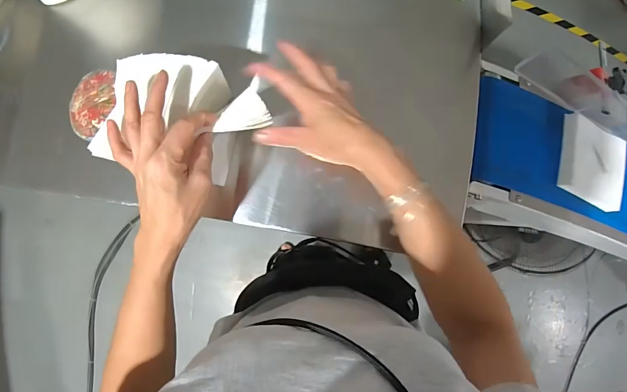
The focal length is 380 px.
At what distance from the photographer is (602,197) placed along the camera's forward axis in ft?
1.52

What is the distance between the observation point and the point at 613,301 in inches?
50.85

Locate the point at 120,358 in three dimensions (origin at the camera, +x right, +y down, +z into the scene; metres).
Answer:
(-0.191, 0.154, 0.309)

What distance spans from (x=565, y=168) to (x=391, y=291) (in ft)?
1.07

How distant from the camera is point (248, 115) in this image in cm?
35.5

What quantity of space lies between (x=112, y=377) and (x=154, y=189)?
196 mm

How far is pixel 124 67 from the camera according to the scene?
34.8 cm

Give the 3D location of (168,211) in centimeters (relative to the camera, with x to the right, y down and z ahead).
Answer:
(-12.4, 1.1, 30.7)

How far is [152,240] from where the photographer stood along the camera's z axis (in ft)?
1.02

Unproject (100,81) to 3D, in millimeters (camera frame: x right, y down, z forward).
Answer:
(-239, -145, 372)

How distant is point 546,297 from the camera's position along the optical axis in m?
1.29

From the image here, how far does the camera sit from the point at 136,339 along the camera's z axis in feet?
1.01

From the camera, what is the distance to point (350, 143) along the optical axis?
0.36m

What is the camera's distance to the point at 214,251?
1.34 m
